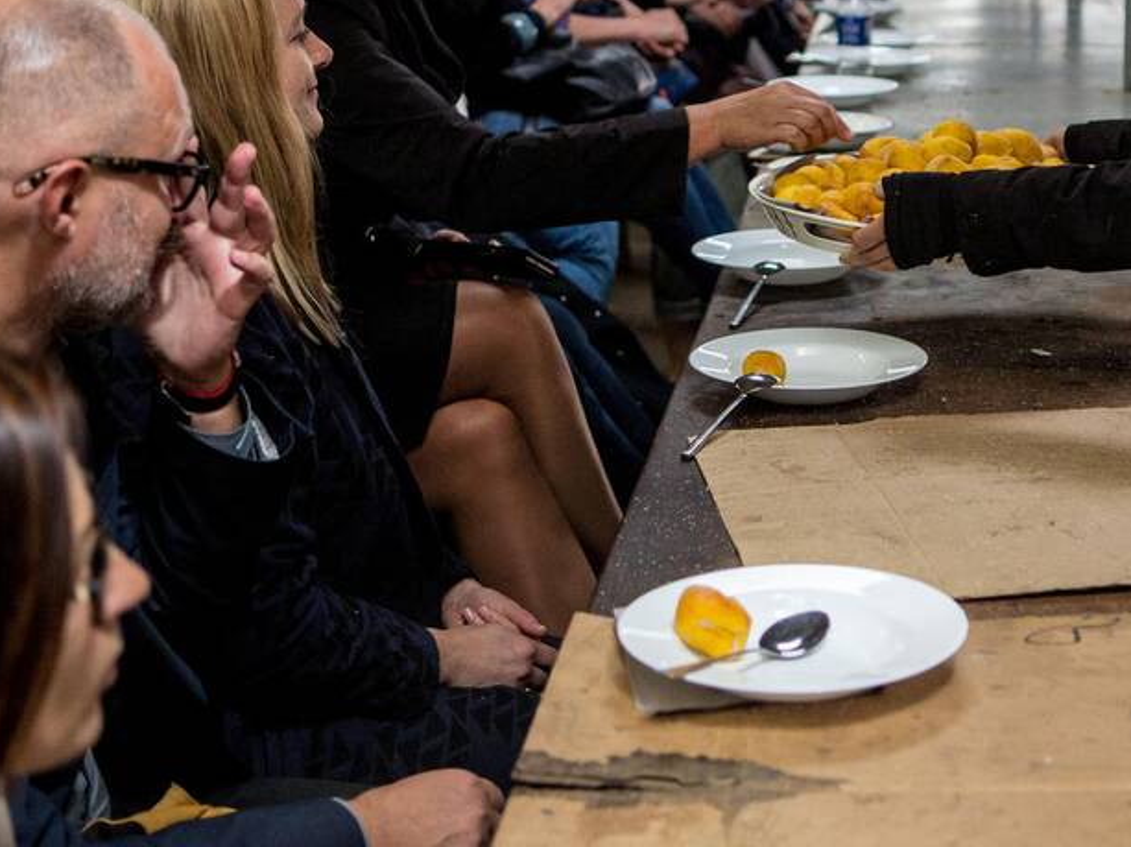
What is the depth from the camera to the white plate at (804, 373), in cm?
238.3
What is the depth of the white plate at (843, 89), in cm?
430.1
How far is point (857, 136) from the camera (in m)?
3.83
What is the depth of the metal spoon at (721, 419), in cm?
225.0
